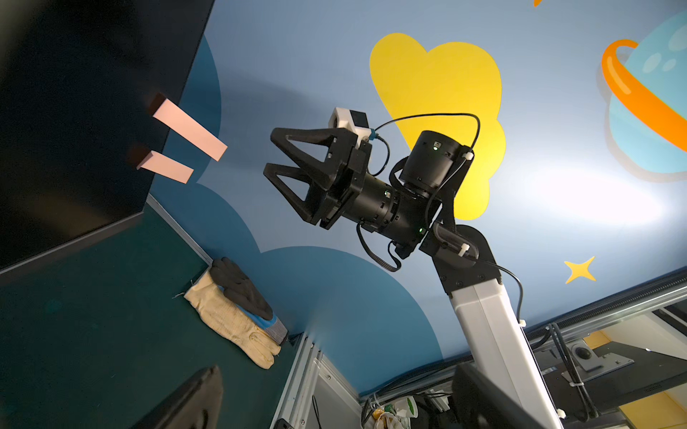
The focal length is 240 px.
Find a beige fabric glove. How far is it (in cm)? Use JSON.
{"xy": [223, 316], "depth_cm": 51.3}
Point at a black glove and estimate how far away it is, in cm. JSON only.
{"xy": [242, 292], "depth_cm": 55.6}
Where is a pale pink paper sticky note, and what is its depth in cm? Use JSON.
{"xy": [156, 163], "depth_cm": 23.4}
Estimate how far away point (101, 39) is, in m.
0.132
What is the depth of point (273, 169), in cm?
29.6
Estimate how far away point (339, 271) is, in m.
0.596
